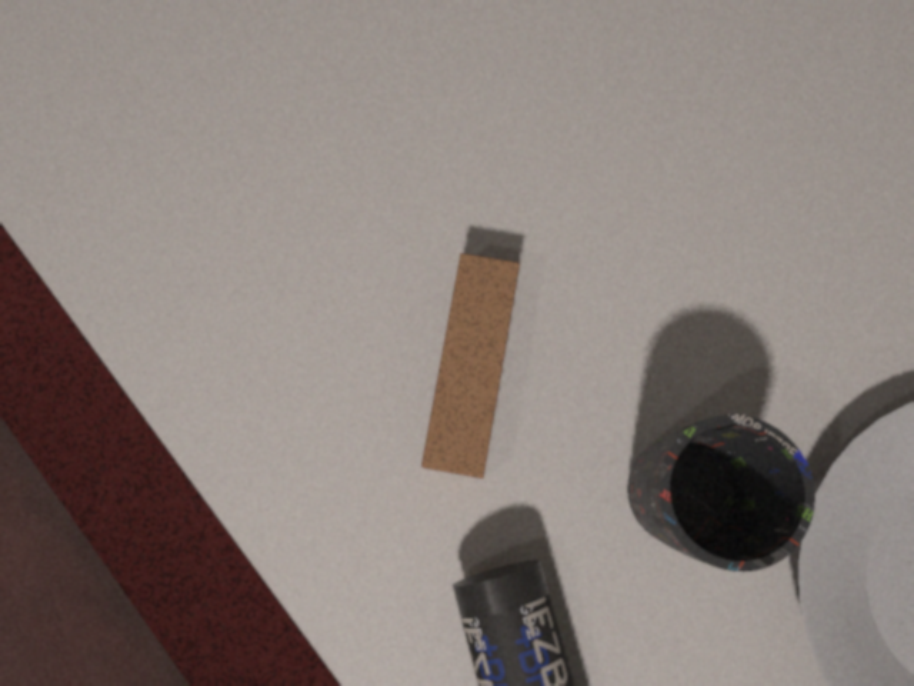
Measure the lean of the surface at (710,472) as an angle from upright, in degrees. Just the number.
90
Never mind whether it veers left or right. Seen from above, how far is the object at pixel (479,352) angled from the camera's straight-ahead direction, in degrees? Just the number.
12
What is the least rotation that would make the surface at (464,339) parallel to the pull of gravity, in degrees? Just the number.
90
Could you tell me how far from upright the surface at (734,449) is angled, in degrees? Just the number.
3
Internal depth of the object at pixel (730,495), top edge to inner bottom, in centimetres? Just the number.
7.7
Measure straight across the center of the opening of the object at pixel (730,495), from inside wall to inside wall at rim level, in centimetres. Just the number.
5.5
